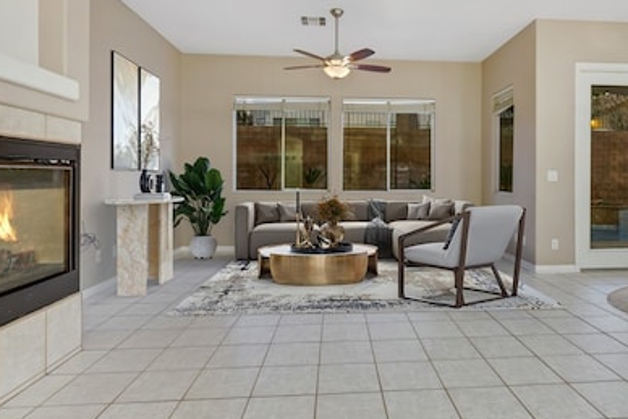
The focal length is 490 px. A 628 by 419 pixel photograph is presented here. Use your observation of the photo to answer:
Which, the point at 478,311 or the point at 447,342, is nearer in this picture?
the point at 447,342

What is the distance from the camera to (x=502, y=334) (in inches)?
131

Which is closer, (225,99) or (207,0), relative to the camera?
(207,0)

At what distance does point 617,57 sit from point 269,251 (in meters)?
4.56

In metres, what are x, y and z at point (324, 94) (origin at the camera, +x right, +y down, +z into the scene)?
(0.19, -1.79, 7.48)

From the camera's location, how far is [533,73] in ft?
17.6

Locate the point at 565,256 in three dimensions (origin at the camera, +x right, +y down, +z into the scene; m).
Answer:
(2.95, 0.55, 5.46)

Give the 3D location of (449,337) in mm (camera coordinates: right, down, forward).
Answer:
(932, 866, 3305)

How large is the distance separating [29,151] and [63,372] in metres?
1.23

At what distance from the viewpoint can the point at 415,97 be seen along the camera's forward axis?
7466 millimetres

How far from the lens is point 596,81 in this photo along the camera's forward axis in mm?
5306

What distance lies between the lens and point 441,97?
747 cm

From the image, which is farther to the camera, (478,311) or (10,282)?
(478,311)

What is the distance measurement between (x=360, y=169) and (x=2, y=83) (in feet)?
18.6

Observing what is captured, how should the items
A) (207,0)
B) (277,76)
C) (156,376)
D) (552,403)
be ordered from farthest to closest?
(277,76) → (207,0) → (156,376) → (552,403)

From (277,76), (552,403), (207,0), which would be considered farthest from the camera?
(277,76)

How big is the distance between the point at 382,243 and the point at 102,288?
10.7ft

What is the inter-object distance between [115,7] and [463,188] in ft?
17.5

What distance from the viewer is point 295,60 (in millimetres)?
7411

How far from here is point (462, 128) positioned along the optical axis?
24.7 ft

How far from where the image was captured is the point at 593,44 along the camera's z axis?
206 inches

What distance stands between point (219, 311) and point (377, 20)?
3655 mm

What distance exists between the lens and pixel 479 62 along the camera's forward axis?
7391mm
